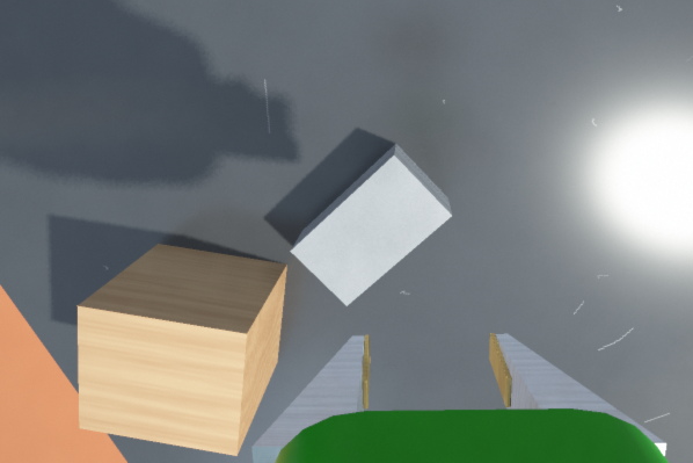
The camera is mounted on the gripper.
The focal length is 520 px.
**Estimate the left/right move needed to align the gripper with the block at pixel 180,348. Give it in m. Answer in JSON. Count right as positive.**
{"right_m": -0.085}

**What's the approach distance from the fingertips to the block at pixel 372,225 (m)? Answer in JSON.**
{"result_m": 0.081}

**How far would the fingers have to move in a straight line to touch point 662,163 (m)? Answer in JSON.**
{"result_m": 0.148}

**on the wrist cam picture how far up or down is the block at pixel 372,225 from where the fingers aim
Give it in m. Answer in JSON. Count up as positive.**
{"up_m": 0.004}

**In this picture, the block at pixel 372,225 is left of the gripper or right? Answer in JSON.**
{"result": "left"}

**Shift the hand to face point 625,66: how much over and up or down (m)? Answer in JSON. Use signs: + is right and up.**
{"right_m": 0.086, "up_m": 0.065}

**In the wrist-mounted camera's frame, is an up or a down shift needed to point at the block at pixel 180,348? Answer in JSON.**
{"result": "down"}

